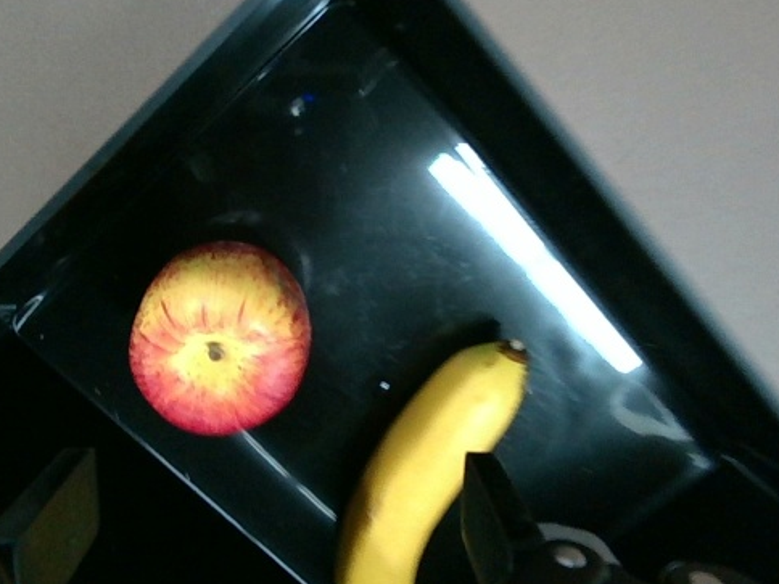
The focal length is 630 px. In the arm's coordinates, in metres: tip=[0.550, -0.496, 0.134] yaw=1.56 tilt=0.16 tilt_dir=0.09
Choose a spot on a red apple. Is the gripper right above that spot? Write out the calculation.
Red apple: at (222, 337)
Spot straight below the gripper: (287, 380)
Offset right in the picture ~ -0.021 m
Offset up in the picture ~ 0.019 m
Picture right, in the arm's axes = (cos(yaw), sin(yaw)) = (cos(1.56), sin(1.56)) = (0.011, 1.000)
Picture up, in the arm's axes = (-sin(yaw), cos(yaw)) = (-1.000, 0.011)
Move = offset right * picture right + offset up * picture up = -0.021 * (0.011, 1.000) + 0.019 * (-1.000, 0.011) = (-0.019, -0.021) m
New position = tip + move = (0.550, -0.496) + (-0.019, -0.021) = (0.531, -0.517) m
Distance to move = sqrt((-0.019)**2 + (-0.021)**2) = 0.028 m
Lined up (within 0.02 m)? 0.028 >= 0.02, so no
